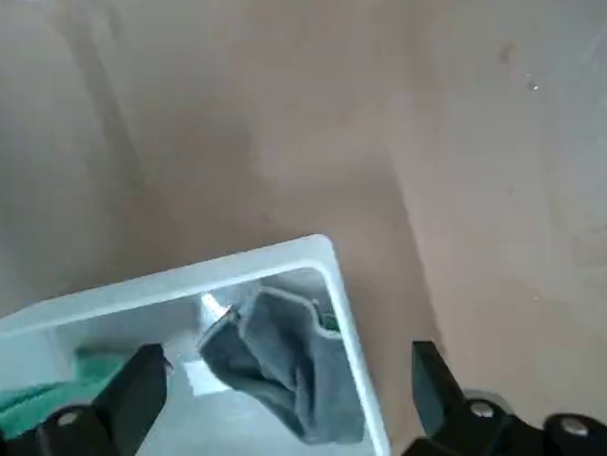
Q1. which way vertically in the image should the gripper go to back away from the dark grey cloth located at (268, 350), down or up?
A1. up

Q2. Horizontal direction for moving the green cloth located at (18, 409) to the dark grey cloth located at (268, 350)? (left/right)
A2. right

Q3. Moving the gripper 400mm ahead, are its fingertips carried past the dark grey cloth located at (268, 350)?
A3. Yes.

